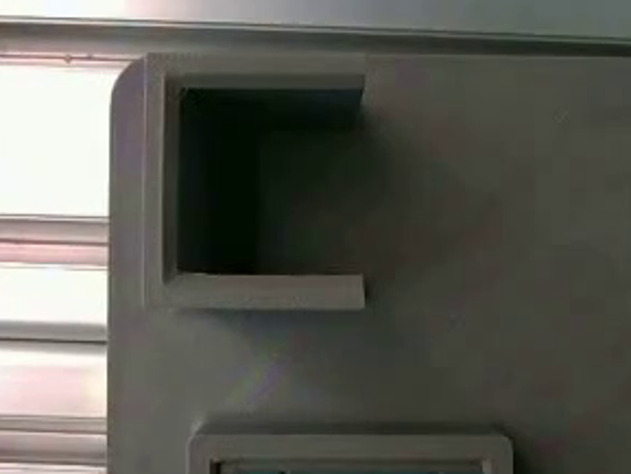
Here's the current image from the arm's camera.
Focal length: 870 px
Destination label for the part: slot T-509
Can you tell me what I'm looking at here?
It's a close view of a dark grey plate with a raised U-shaped bracket and part of a second raised frame below it, set against a bright, shiny metallic-looking background.
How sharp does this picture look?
Soft and slightly blurry.
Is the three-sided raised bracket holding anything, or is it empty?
It looks empty.
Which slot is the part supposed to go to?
The part should go to slot T-509.
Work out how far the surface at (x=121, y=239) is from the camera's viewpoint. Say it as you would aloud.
One hundred sixty-seven millimetres.
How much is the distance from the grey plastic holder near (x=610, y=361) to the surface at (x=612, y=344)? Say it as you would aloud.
Three millimetres.
